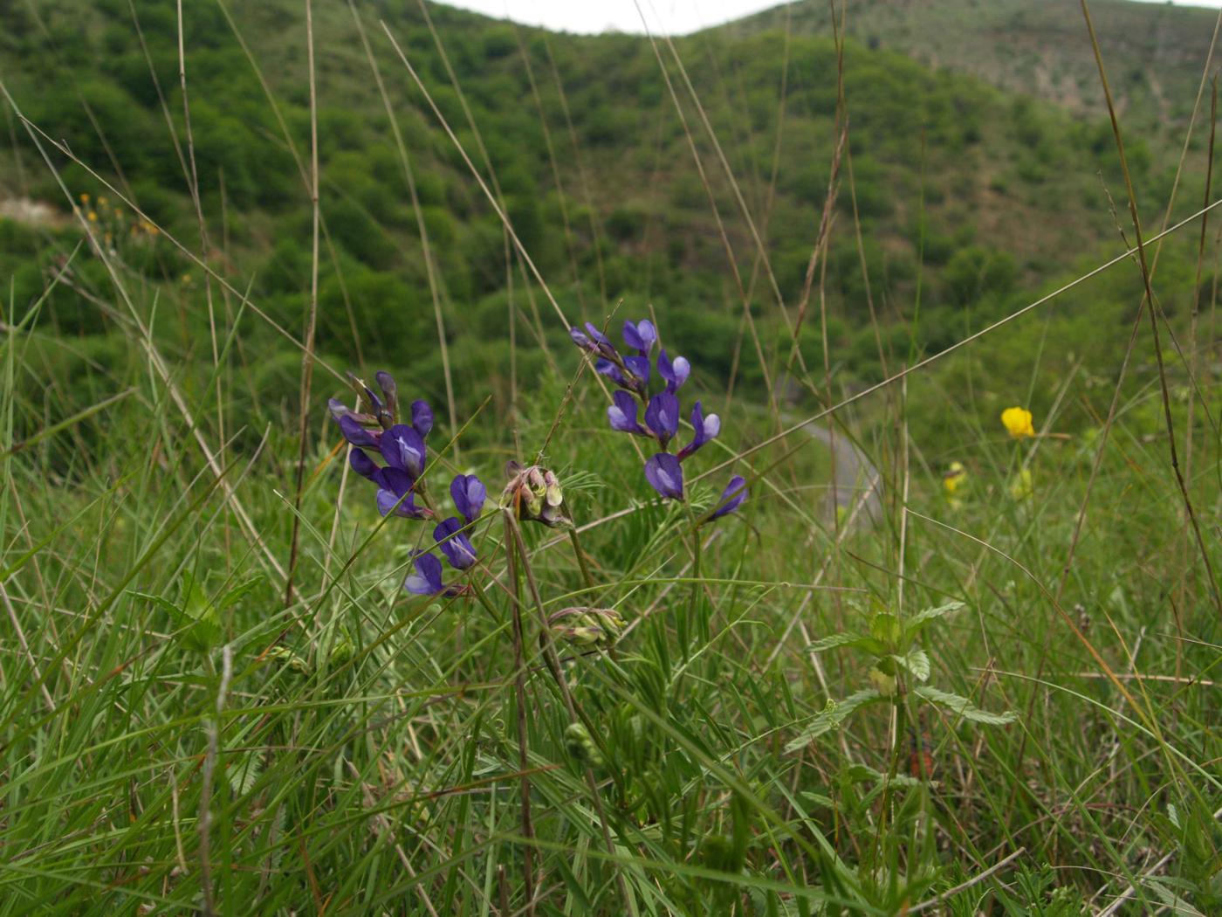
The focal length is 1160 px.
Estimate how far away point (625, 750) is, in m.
0.271
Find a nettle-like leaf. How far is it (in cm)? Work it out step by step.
Location: (962, 706)
Edges: (913, 688), (1012, 721)
Size in the image = sqrt((1012 - 913)^2 + (721 - 688)^2) = 104 px
True size ≈ 2.8 cm
Distance = focal length * true size / size in the image = 1160 * 2.8 / 104 = 31.2 cm
